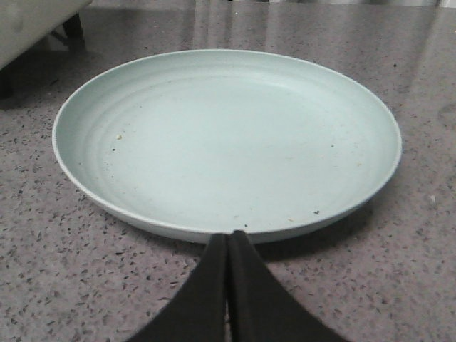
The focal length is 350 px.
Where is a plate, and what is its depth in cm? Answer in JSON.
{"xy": [194, 144], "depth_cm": 23.2}
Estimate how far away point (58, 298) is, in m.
0.147
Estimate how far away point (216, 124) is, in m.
0.252
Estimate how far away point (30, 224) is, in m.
0.179
